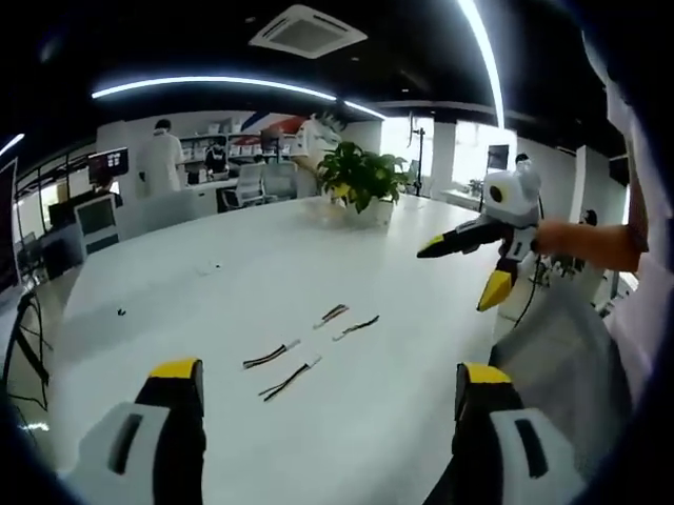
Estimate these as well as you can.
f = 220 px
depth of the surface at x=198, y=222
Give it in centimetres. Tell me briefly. That's 89.3 centimetres.
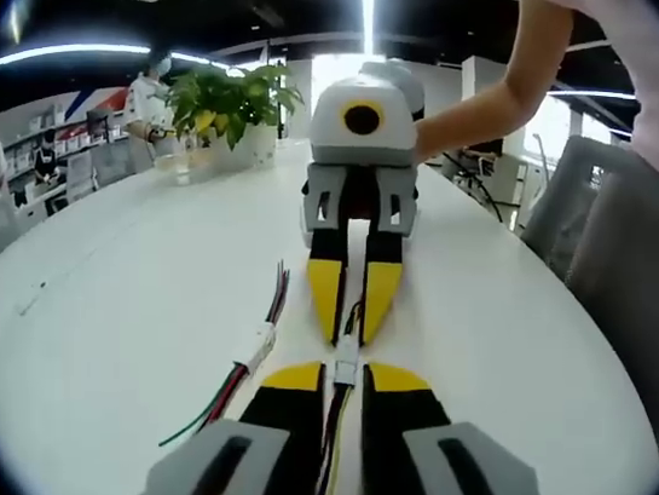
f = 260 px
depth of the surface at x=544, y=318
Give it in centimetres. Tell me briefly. That's 14.0 centimetres.
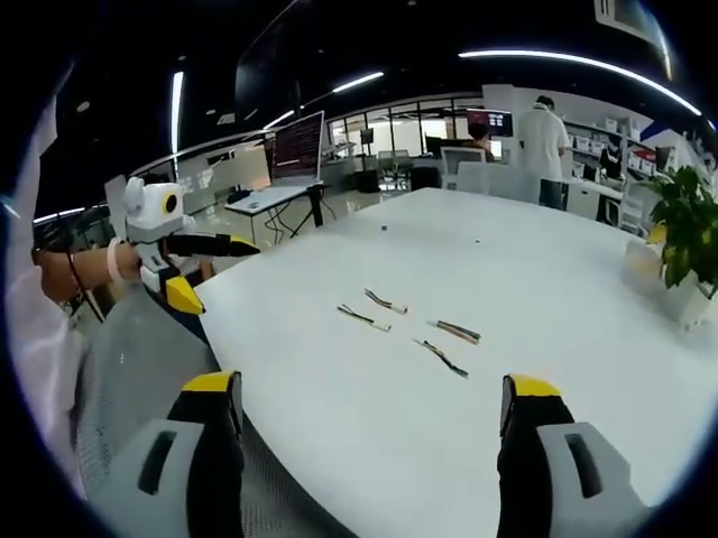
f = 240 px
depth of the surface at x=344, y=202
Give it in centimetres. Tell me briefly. That's 435.4 centimetres.
